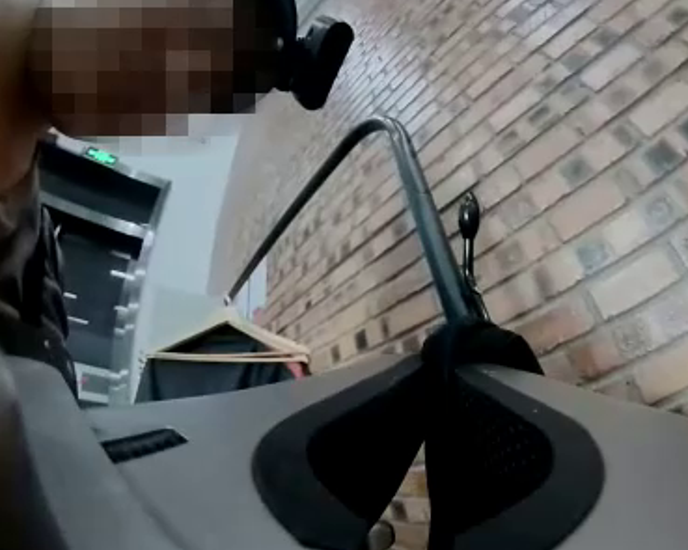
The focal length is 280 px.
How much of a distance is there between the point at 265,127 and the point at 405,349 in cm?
230.5

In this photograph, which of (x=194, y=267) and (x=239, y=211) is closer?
(x=239, y=211)

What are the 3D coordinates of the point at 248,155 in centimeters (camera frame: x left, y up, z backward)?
(90.8, 102.2, -249.7)

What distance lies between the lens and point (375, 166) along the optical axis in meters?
0.76

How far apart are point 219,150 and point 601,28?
3851 millimetres

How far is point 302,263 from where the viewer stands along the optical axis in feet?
3.36

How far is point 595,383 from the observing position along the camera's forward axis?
10.77 inches

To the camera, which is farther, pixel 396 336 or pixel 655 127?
pixel 396 336

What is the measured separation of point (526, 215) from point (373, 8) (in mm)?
1588

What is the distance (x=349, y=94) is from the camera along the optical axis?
1034mm

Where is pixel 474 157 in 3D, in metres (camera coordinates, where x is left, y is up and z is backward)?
(-0.247, 0.226, -0.477)

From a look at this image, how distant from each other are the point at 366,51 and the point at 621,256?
128.9 centimetres

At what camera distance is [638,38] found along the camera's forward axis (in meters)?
0.19

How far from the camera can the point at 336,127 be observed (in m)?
1.05

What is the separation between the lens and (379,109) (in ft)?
2.67

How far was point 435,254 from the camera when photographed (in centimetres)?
23.8

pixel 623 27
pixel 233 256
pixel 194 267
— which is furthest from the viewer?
pixel 194 267

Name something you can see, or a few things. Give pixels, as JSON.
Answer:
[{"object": "black strap", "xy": [433, 474]}, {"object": "wooden hanger", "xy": [226, 334]}]
